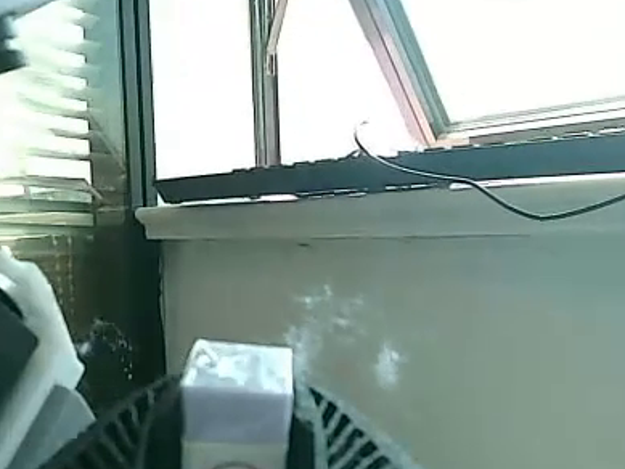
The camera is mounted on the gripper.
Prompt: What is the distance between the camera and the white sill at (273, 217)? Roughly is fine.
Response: 57 centimetres

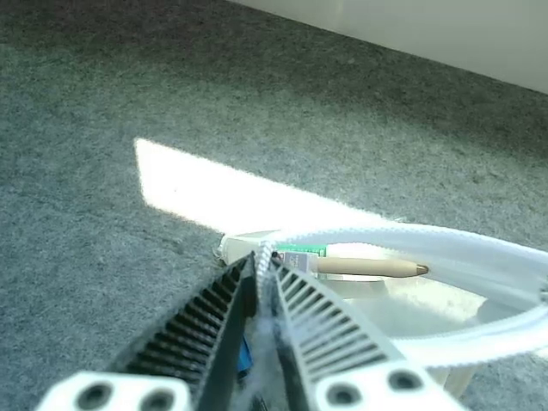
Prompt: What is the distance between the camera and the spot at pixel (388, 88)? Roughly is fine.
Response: 41 centimetres

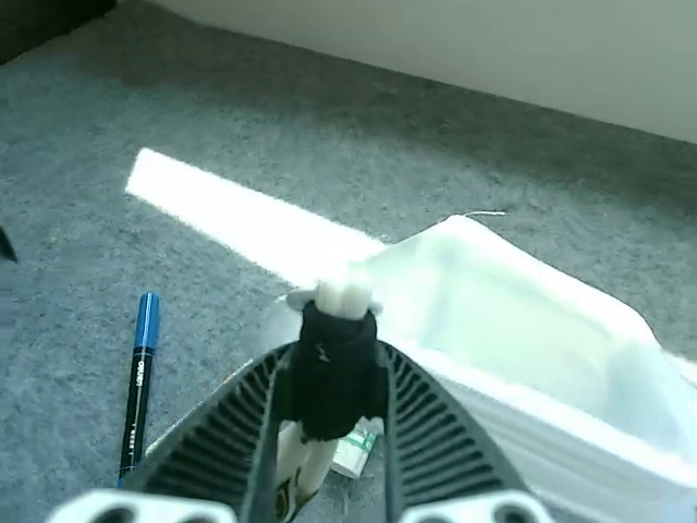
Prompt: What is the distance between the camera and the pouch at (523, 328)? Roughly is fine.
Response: 30 centimetres

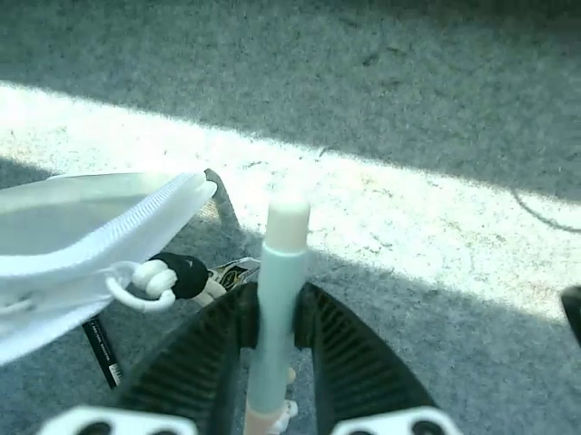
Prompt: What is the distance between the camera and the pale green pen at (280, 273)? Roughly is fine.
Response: 12 centimetres

